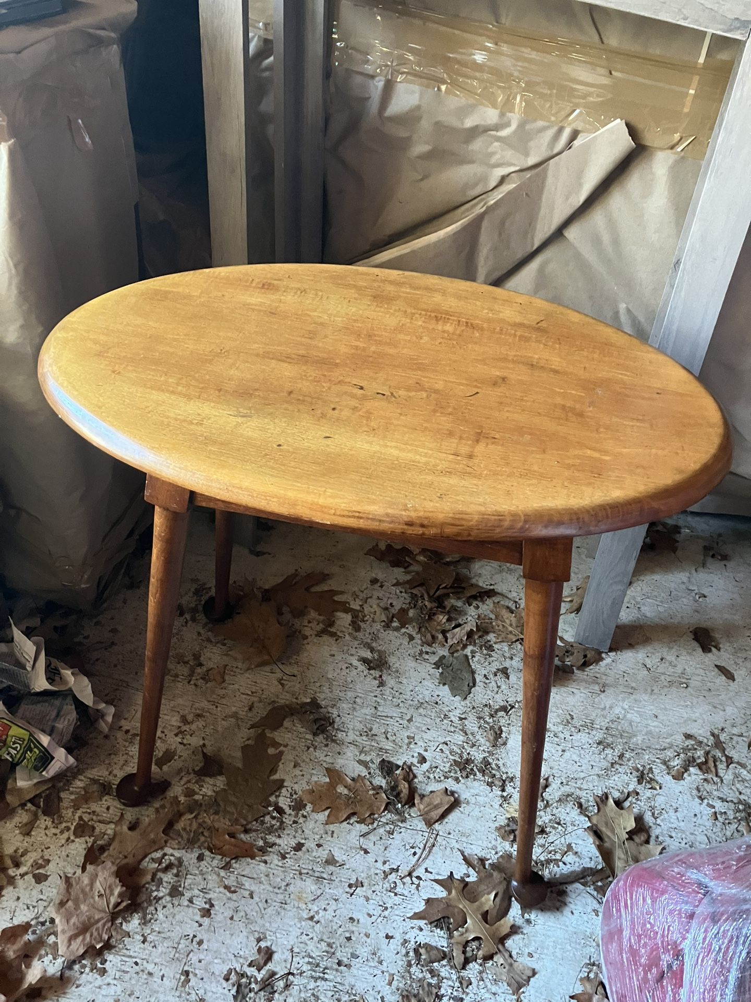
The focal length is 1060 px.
From the image, the width of the oval wooden table is estimated at 2.5ft.
A string stretched from the oval wooden table at [385, 435] to the dried leaf at [465, 918] would measure 2.2ft.
Seen from the camera, the maple leaf at [87, 908] lies at a depth of 4.5ft.
